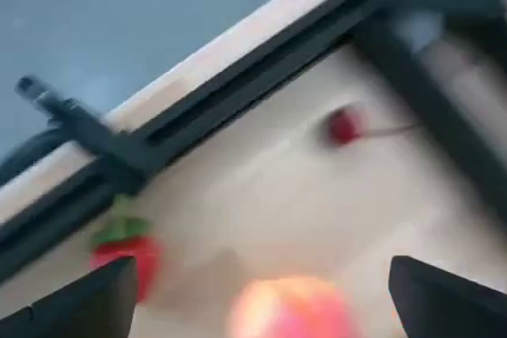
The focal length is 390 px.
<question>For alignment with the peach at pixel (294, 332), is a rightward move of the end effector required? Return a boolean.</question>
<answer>true</answer>
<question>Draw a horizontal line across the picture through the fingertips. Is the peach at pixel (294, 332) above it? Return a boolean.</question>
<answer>false</answer>
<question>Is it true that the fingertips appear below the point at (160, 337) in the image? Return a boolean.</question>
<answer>false</answer>
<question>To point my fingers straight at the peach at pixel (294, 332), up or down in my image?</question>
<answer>down</answer>
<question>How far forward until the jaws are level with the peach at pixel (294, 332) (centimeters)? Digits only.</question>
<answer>3.0</answer>
